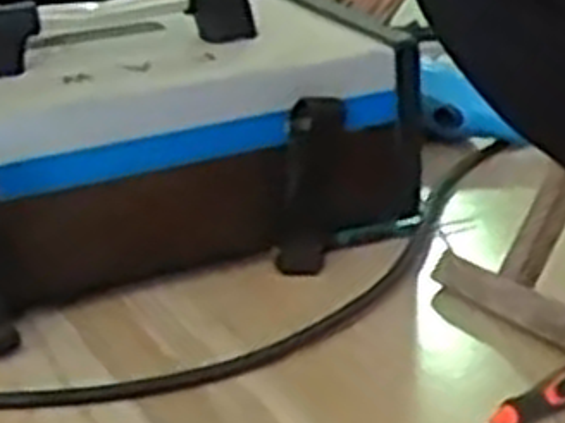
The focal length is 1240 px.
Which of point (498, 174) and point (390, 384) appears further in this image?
point (498, 174)

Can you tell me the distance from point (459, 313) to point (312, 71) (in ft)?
0.729

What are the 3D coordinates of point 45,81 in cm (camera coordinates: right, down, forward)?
(-18.5, -10.2, 97.7)

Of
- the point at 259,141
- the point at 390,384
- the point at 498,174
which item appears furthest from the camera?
the point at 498,174

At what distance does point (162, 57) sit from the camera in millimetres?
1023

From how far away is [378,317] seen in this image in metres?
0.906

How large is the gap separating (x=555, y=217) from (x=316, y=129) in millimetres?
201

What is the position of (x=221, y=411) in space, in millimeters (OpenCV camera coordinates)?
(-40, 133, 818)

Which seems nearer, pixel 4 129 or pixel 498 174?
pixel 4 129

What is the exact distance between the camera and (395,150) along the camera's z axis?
1.036 m

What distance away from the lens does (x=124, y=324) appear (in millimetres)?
939

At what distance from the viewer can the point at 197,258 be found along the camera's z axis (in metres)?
0.993

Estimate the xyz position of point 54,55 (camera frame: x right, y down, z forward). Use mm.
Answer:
(-184, -126, 1008)

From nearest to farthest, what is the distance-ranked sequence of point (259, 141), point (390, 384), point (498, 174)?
1. point (390, 384)
2. point (259, 141)
3. point (498, 174)

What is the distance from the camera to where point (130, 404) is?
32.39 inches

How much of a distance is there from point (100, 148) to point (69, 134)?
0.026 meters

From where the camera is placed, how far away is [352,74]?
3.227 feet

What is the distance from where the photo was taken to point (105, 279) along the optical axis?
0.967 metres

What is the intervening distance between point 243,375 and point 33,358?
158 millimetres

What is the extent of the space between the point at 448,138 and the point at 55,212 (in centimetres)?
46.1

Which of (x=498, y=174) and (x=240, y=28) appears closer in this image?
(x=240, y=28)

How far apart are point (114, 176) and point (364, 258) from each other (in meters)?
0.223

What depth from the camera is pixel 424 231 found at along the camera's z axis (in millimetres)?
1032
